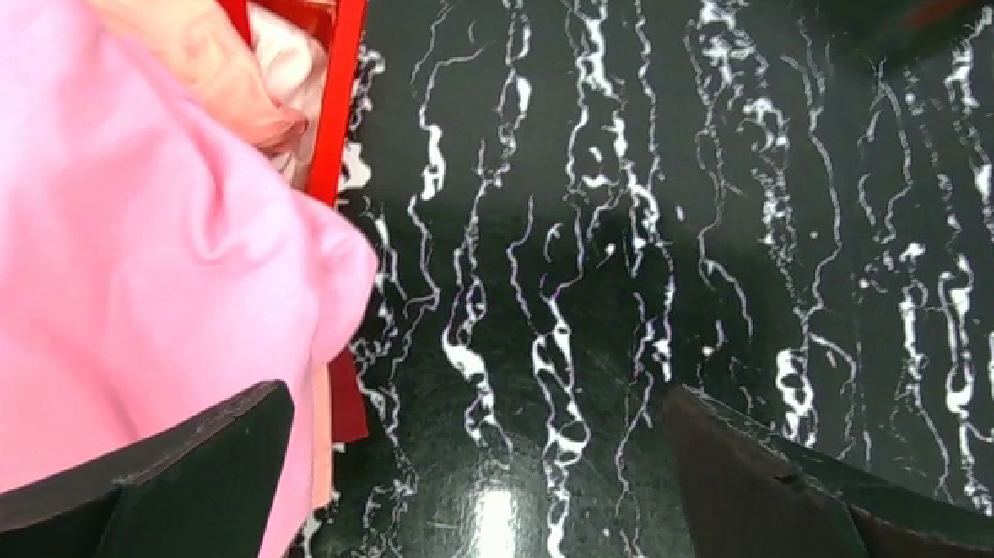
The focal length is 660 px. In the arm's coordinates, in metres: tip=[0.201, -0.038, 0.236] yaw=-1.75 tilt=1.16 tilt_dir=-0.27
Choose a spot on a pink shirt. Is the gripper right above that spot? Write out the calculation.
Pink shirt: pixel (97, 230)
Spot straight below the gripper: (400, 467)
Offset right in the image ≈ -0.127 m
Offset up in the image ≈ 0.077 m
Image right, in the arm's axes = (cos(yaw), sin(yaw)) = (cos(-1.75), sin(-1.75)) = (-0.178, -0.984)
Image up, in the arm's axes = (-sin(yaw), cos(yaw)) = (0.984, -0.178)
Move = offset right · image right + offset up · image up = -0.127 · (-0.178, -0.984) + 0.077 · (0.984, -0.178) = (0.098, 0.111) m
New position = tip + move = (0.201, -0.038) + (0.098, 0.111) = (0.299, 0.073) m
Distance to move = √(0.098² + 0.111²) = 0.148 m
Lined up (within 0.02 m)? 0.148 ≥ 0.02, so no
